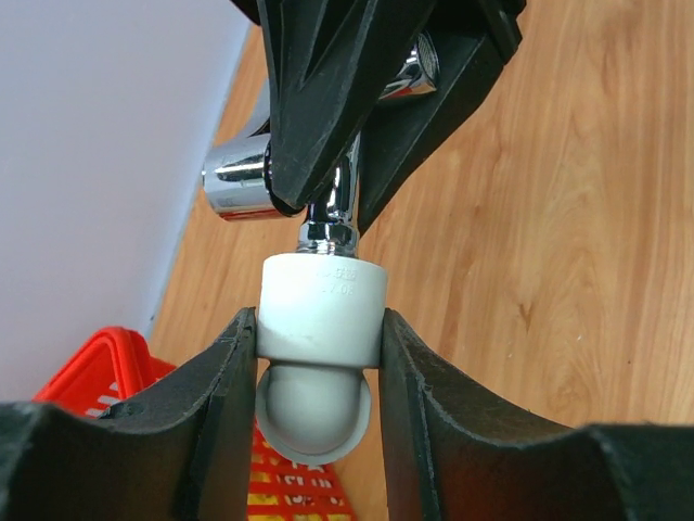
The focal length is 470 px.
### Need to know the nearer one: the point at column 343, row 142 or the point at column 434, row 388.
The point at column 434, row 388 sits closer.

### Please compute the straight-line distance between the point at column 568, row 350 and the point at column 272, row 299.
Around 31.5 cm, point to point.

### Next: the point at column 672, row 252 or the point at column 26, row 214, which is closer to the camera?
The closer one is the point at column 672, row 252.

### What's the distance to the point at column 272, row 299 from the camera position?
Maybe 13.1 cm.

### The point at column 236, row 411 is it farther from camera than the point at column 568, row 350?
no

